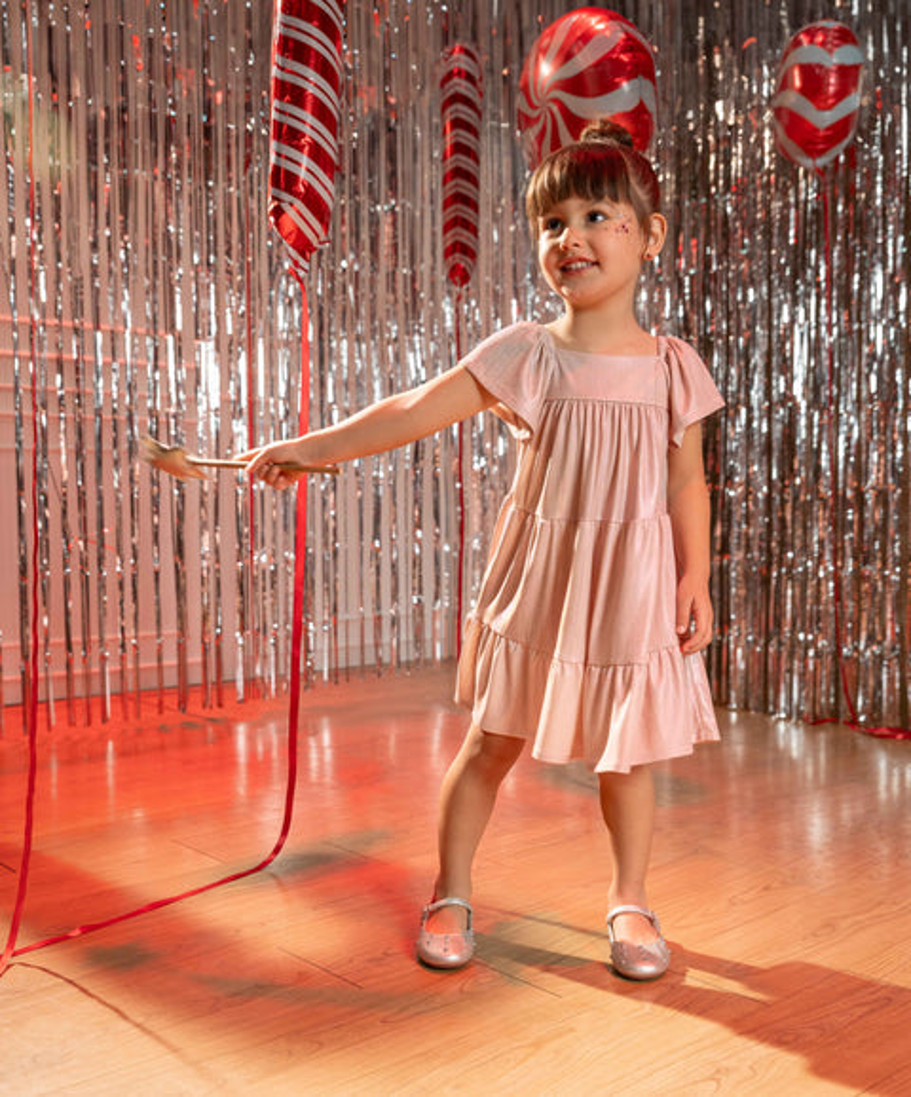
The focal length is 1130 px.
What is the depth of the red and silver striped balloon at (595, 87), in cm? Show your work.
Edge pixels: (618, 13), (531, 169)
Physical span ≈ 37.8 cm
Span in the image = √((618 - 531)² + (169 - 13)²) = 179 px
Depth = focal length · physical span / span in the image = 1130 · 37.8 / 179 = 238.6 cm
